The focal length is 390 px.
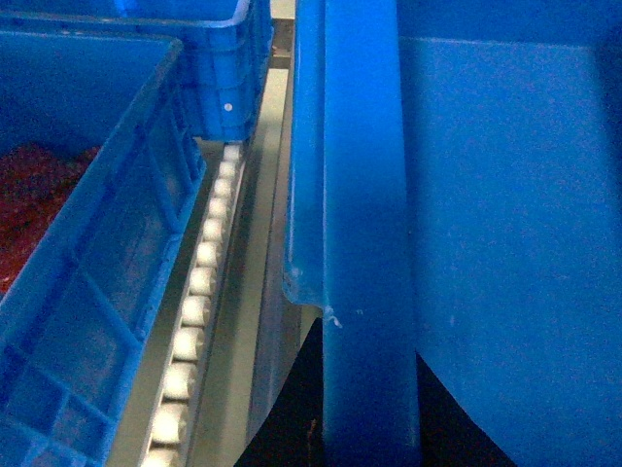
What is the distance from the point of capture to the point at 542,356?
8.81 inches

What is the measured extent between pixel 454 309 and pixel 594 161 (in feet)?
0.45

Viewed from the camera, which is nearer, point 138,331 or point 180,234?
point 138,331

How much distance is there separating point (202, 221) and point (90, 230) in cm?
21.8

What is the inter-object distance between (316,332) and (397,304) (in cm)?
1.9

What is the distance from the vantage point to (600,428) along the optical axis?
0.21 metres

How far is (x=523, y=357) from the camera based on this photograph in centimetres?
22.3

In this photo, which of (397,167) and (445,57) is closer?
(397,167)

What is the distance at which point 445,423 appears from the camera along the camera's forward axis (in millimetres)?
64

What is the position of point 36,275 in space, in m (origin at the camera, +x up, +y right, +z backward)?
(-0.018, -0.157, -0.218)

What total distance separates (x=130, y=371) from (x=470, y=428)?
337 millimetres

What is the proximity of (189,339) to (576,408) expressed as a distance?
1.013ft

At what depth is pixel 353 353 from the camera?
0.215ft

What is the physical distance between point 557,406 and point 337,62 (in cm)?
22.5

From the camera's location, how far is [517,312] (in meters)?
0.23

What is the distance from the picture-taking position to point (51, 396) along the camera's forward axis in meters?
0.24

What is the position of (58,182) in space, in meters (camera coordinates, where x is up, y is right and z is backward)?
(0.071, -0.306, -0.460)

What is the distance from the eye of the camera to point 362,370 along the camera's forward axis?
2.56 inches

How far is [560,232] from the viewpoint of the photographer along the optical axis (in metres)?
0.25

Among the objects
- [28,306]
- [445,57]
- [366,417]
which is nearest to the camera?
[366,417]

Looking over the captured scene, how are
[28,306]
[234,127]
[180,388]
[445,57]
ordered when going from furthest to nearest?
1. [234,127]
2. [180,388]
3. [445,57]
4. [28,306]

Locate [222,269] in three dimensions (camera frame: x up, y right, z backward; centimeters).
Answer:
(-3.0, -11.0, -44.5)
